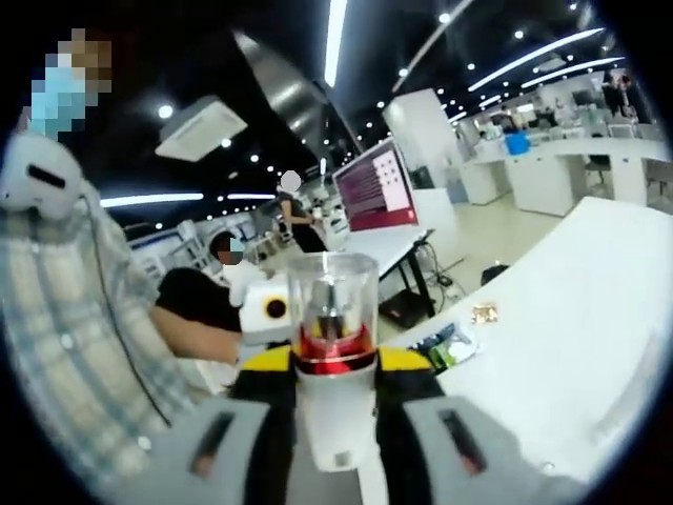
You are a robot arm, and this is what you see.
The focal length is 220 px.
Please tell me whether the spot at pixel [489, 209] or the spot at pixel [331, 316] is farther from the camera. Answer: The spot at pixel [489, 209]
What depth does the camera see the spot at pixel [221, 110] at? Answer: 1.78 m
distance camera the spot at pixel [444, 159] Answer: 3.58 m
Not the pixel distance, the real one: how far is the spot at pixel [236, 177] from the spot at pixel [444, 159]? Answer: 4.60 m
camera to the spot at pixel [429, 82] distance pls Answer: 3.37 m
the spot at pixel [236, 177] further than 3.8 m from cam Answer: Yes
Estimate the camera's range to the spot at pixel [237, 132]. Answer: 2.42 m
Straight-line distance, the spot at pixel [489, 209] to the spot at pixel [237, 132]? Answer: 3.77 m
